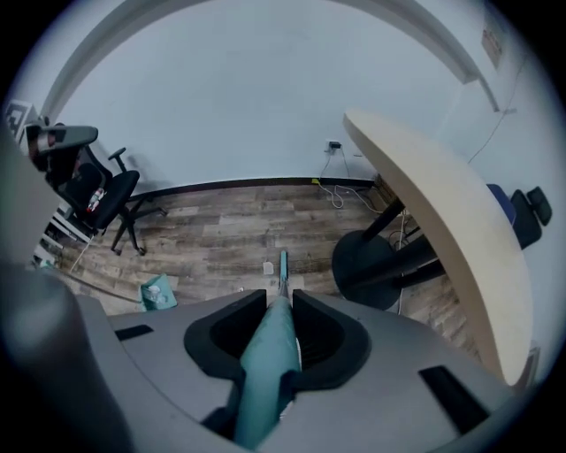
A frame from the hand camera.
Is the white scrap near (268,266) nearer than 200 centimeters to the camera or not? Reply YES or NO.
YES.

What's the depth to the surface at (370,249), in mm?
841 millimeters.

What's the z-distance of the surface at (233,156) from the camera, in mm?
894 millimeters.

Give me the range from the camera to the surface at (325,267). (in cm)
79.3 centimeters.

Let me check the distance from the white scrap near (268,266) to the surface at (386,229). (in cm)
98.9 centimeters.

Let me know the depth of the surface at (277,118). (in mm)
692 millimeters.

